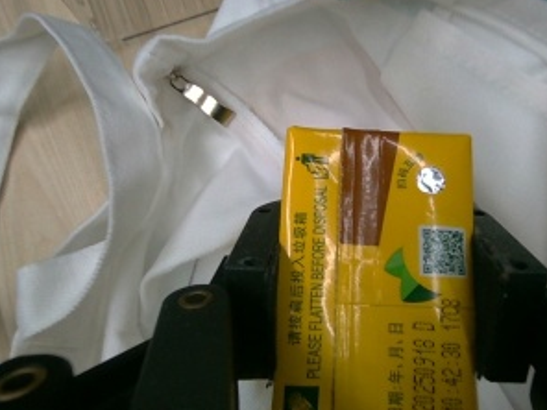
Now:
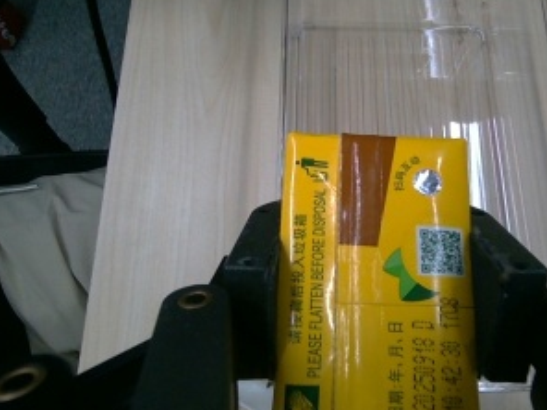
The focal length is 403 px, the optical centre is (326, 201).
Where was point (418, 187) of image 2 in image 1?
moved
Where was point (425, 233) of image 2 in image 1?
moved
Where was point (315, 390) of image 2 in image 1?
moved
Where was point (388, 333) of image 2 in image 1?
moved
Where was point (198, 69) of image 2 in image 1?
out of view
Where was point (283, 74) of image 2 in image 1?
out of view
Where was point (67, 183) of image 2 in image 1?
out of view
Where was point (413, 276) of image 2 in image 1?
moved
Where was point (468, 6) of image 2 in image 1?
out of view
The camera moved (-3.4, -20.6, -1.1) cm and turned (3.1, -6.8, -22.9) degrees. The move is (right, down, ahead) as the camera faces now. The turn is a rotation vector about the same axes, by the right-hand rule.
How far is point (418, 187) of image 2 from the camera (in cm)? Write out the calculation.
In image 1: it moved, so can't triangulate
Estimated depth ~ 8.1 cm
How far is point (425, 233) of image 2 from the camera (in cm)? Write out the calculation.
In image 1: it moved, so can't triangulate
Estimated depth ~ 8.0 cm
